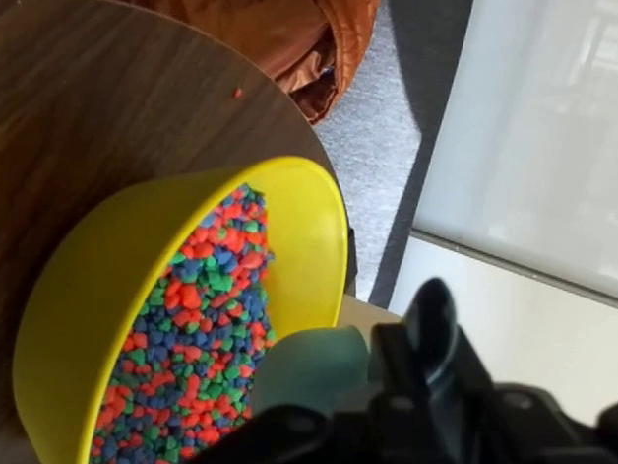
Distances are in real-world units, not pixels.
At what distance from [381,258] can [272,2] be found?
1152 mm

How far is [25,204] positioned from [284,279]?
0.457ft

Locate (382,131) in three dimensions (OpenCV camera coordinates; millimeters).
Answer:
(172, -235, 1723)

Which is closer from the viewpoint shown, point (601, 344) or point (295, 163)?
point (295, 163)

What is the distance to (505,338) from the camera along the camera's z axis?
190.2 centimetres

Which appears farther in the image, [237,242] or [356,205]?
[356,205]

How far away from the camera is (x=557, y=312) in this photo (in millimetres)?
1825

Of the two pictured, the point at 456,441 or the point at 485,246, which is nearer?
the point at 456,441

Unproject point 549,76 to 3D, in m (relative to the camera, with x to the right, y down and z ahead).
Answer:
(0.559, -0.359, 1.721)

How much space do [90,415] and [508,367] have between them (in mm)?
1824

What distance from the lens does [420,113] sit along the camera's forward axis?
175.3 centimetres

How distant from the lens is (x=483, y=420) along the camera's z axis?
12.6 cm

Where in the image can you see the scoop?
(314, 367)

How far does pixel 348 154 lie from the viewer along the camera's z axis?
1.730 meters

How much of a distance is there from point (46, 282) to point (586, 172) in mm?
1665

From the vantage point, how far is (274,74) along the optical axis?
2.811ft

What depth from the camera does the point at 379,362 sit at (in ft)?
0.501

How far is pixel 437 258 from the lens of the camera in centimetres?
197.7
